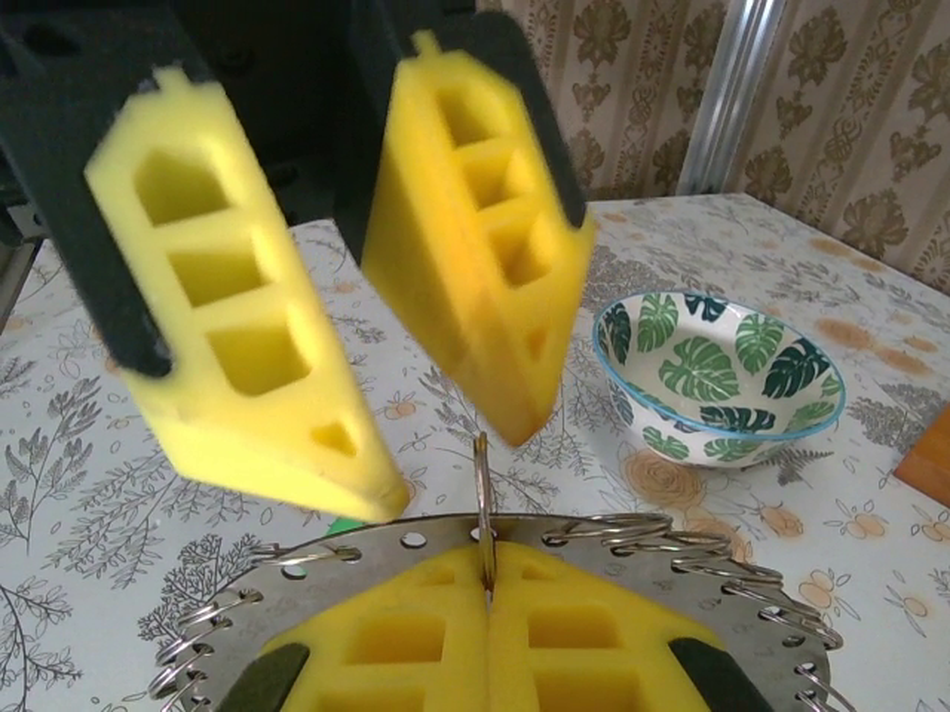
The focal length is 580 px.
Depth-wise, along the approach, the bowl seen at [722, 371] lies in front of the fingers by 23.0cm.
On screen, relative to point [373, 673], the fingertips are higher.
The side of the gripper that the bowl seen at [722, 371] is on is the right.
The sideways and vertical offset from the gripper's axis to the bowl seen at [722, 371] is 14.2cm right and 7.9cm down.
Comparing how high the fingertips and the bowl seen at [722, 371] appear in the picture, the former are lower.
